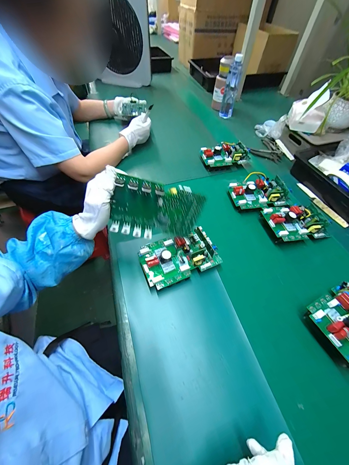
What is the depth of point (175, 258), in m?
0.412
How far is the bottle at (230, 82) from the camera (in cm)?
87.8
